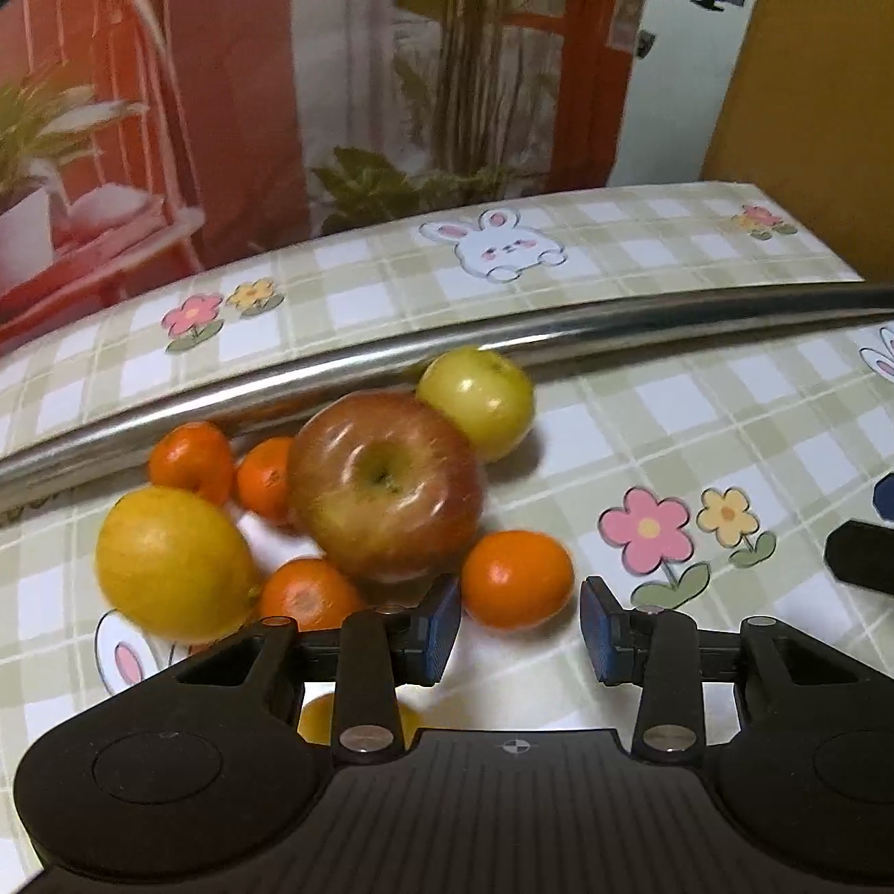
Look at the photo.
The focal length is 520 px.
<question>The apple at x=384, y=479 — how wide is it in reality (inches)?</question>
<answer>Best guess: 2.2 in.</answer>
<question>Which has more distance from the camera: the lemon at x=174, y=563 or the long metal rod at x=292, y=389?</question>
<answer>That would be the long metal rod.</answer>
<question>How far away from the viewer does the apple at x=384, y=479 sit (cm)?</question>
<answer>Close to 15.1 cm.</answer>
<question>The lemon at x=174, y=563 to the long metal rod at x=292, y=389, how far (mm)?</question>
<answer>Estimated: 94 mm.</answer>
